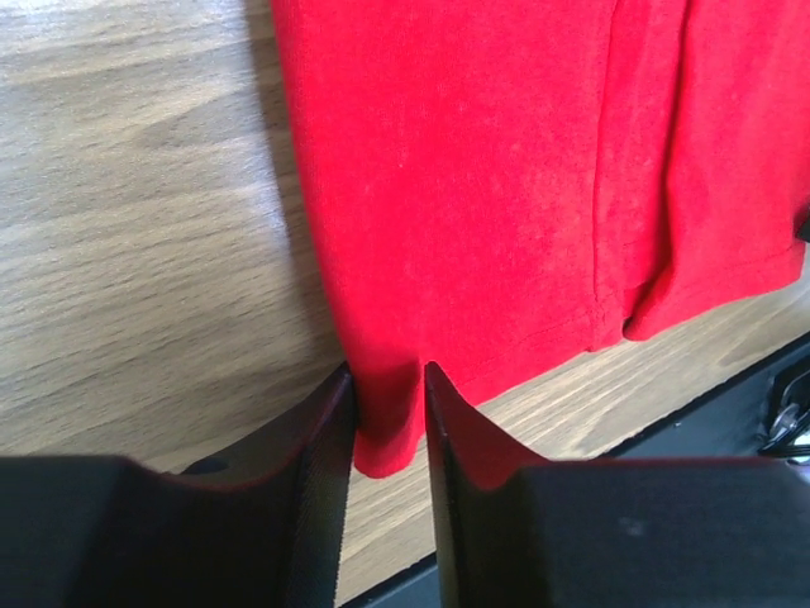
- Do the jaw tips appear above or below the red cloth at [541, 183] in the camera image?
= below
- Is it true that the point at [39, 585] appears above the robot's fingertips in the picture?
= no
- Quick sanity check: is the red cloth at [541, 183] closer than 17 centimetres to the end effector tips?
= yes
